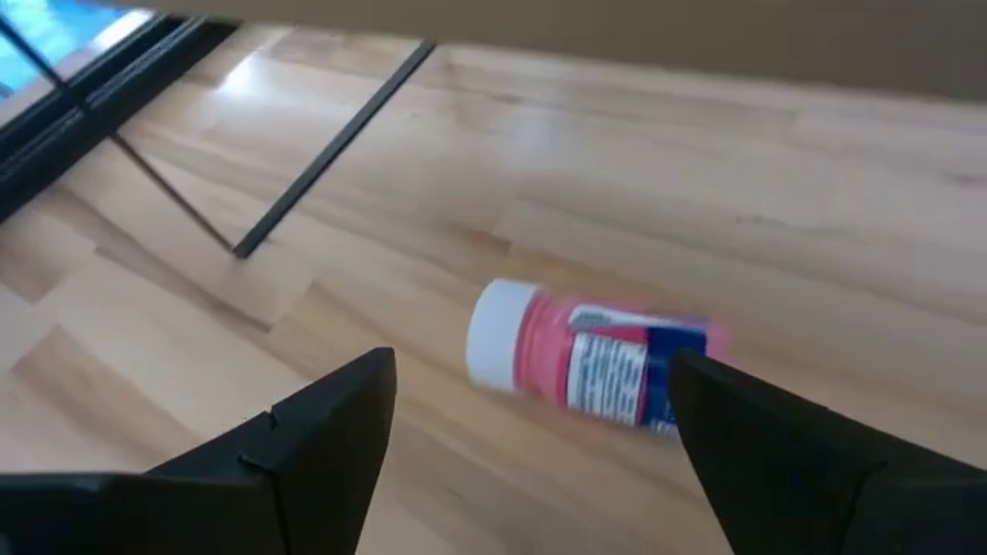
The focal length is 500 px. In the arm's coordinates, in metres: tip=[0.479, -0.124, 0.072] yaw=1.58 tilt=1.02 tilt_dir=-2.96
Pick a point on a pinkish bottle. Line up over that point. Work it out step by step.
Pinkish bottle: at (571, 349)
Going straight down, the gripper lands at: (583, 468)
Offset right in the image ~ 0.003 m
Offset up in the image ~ 0.027 m
Image right, in the arm's axes = (cos(yaw), sin(yaw)) = (cos(1.58), sin(1.58)) = (-0.009, 1.000)
Image up, in the arm's axes = (-sin(yaw), cos(yaw)) = (-1.000, -0.009)
Move = offset right * image right + offset up * image up = 0.003 * (-0.009, 1.000) + 0.027 * (-1.000, -0.009) = (-0.027, 0.003) m
New position = tip + move = (0.479, -0.124) + (-0.027, 0.003) = (0.452, -0.121) m
Distance to move = sqrt((-0.027)**2 + 0.003**2) = 0.027 m
Lined up before the move (within 0.02 m)? 0.027 >= 0.02, so no
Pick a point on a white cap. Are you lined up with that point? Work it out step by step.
White cap: at (505, 299)
Going straight down, the gripper lands at: (583, 468)
Offset right in the image ~ -0.018 m
Offset up in the image ~ 0.049 m
Image right, in the arm's axes = (cos(yaw), sin(yaw)) = (cos(1.58), sin(1.58)) = (-0.009, 1.000)
Image up, in the arm's axes = (-sin(yaw), cos(yaw)) = (-1.000, -0.009)
Move = offset right * image right + offset up * image up = -0.018 * (-0.009, 1.000) + 0.049 * (-1.000, -0.009) = (-0.049, -0.018) m
New position = tip + move = (0.479, -0.124) + (-0.049, -0.018) = (0.430, -0.142) m
Distance to move = sqrt((-0.049)**2 + (-0.018)**2) = 0.052 m
Lined up (within 0.02 m)? 0.052 >= 0.02, so no
